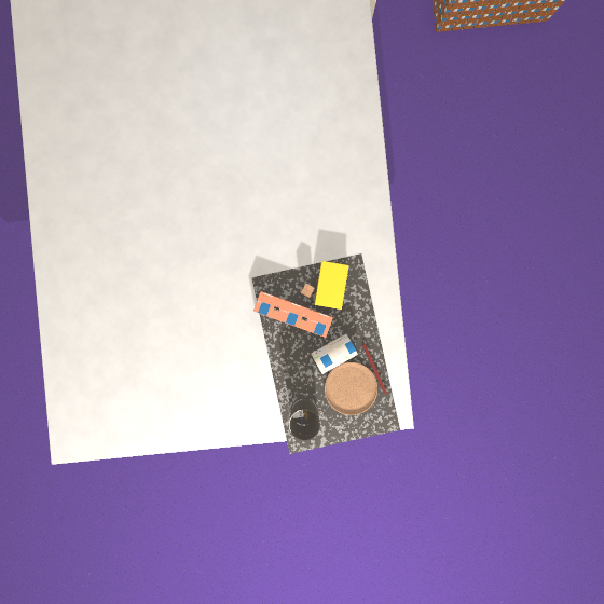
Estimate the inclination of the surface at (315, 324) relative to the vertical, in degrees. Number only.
90

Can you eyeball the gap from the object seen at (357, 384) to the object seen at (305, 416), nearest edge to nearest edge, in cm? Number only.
3.7

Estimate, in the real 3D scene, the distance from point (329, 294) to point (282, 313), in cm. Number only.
14.0

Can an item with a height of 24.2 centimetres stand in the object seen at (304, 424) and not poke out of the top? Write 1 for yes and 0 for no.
0

